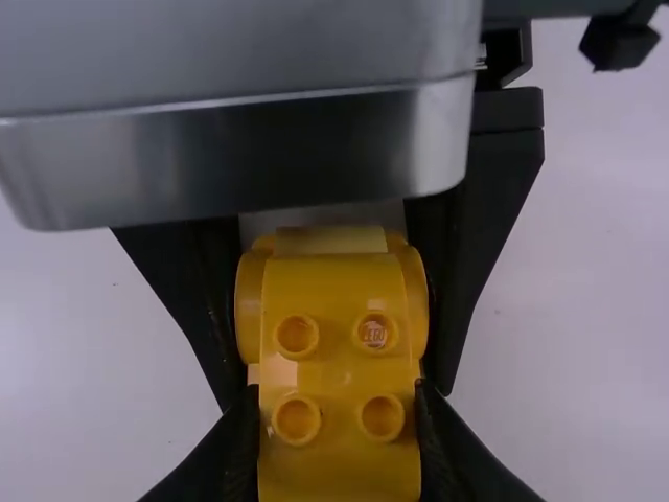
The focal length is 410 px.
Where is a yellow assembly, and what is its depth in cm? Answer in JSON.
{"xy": [330, 298], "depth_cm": 8.4}
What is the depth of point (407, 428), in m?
0.081
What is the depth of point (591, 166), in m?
0.163
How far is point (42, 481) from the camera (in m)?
0.125
